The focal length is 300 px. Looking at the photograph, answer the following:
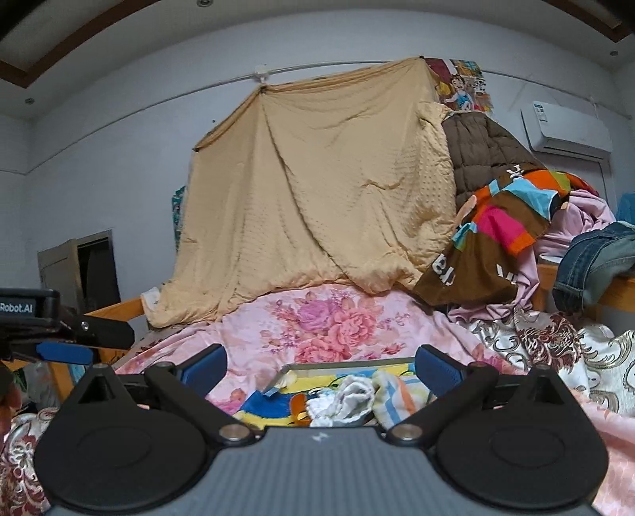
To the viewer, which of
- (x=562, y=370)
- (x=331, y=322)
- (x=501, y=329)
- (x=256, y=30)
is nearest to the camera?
(x=562, y=370)

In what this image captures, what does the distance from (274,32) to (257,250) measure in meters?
1.339

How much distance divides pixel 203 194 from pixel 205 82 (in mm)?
713

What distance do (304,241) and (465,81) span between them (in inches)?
51.78

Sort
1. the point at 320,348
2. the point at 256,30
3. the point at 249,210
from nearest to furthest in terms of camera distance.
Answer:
the point at 320,348, the point at 249,210, the point at 256,30

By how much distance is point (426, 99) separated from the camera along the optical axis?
3.737 ft

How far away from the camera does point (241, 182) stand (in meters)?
1.235

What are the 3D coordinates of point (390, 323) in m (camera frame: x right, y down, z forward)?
(0.185, 0.130, 0.768)

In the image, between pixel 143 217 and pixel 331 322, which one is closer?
pixel 331 322

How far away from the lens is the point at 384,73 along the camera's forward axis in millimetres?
1250

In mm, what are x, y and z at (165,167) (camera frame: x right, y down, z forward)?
(-849, -584, 1360)

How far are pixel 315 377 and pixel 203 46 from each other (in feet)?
6.171

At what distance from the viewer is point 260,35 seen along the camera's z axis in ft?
4.146

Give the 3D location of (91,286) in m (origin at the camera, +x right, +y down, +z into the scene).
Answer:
(-1.480, 0.074, 1.465)

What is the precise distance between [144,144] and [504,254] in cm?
177.8

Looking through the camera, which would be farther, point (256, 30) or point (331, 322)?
point (256, 30)

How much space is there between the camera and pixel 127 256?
141.8cm

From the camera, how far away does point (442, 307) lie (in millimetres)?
771

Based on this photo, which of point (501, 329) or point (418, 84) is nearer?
point (501, 329)

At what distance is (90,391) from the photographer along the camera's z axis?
0.200 feet

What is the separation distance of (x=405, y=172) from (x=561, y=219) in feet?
2.073

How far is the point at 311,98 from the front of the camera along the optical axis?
127.6cm

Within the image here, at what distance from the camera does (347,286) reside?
92.3 centimetres
